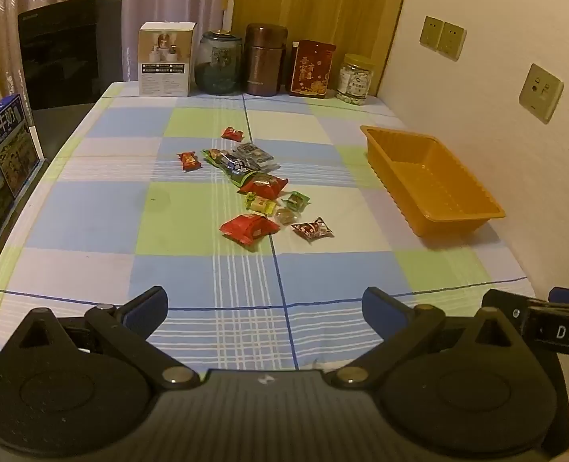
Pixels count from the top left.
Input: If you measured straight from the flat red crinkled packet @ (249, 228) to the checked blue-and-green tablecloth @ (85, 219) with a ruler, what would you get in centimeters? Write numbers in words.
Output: twenty-three centimetres
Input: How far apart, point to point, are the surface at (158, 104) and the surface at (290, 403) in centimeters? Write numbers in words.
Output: seventy-three centimetres
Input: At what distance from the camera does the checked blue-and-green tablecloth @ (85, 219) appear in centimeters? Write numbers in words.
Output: thirty-five centimetres
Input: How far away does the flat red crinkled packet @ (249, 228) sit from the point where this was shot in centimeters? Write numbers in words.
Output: thirty-seven centimetres
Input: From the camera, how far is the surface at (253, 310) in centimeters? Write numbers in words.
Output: thirty-two centimetres
